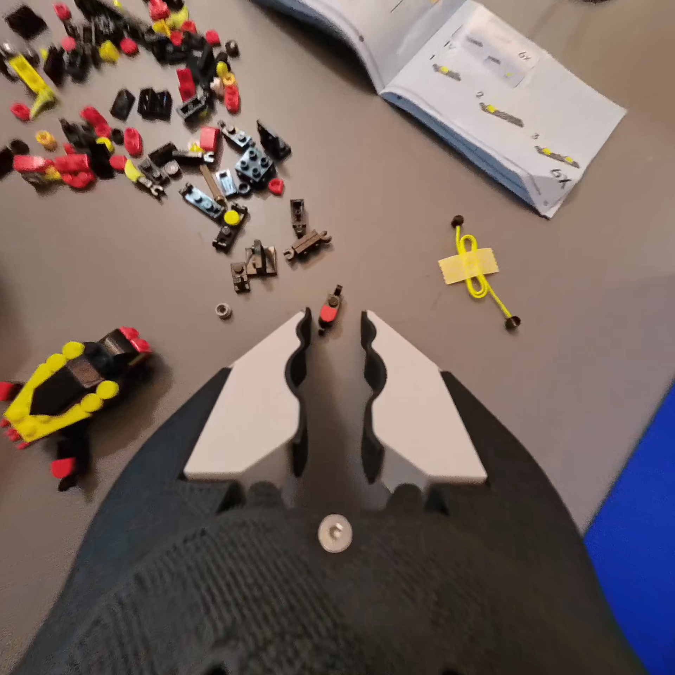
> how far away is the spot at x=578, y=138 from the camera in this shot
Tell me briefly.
Approximately 18.4 cm.
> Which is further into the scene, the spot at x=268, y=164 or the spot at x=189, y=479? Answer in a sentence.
The more distant is the spot at x=268, y=164.
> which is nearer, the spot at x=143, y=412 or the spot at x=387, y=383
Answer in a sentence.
The closer one is the spot at x=387, y=383.
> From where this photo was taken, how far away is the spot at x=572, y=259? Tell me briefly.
17.4 cm, roughly.
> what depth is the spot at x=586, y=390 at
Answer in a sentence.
It's roughly 16.1 cm from the lens.
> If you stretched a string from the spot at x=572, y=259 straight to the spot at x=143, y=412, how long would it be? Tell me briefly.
approx 25.9 cm
